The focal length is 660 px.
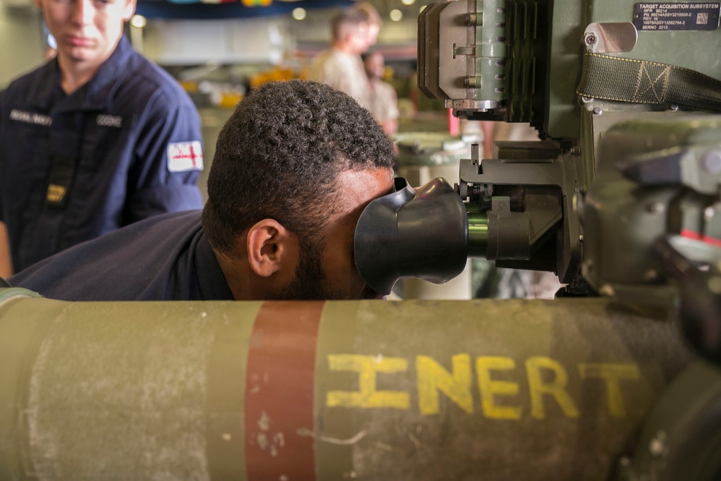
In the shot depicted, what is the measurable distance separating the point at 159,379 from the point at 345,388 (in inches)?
7.6

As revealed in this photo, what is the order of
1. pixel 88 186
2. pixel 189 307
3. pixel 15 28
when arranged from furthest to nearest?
pixel 15 28, pixel 88 186, pixel 189 307

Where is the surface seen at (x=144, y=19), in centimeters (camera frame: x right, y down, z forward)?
(-294, -301, 893)

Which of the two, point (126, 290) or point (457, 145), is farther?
point (457, 145)

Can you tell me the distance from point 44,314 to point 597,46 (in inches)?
32.2

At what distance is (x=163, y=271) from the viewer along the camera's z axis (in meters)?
1.08

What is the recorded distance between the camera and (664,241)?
0.58 meters

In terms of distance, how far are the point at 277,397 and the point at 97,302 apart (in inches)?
10.5

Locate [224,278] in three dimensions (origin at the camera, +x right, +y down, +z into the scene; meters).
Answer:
(-0.22, 0.06, 1.08)

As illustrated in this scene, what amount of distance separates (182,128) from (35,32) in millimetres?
7354

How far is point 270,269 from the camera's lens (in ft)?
3.26

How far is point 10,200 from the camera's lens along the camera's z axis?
5.77 ft

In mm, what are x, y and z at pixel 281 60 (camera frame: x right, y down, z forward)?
(-1119, -2538, 9266)

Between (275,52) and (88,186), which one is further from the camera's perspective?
(275,52)

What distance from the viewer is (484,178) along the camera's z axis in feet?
3.27

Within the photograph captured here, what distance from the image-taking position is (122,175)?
5.29ft

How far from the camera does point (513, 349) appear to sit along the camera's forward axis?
0.66 meters

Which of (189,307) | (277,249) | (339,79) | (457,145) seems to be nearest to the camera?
(189,307)

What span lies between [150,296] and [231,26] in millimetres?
9303

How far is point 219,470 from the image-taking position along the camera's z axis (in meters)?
0.67

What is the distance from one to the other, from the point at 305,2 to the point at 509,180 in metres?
8.66

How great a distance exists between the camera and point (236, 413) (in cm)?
66
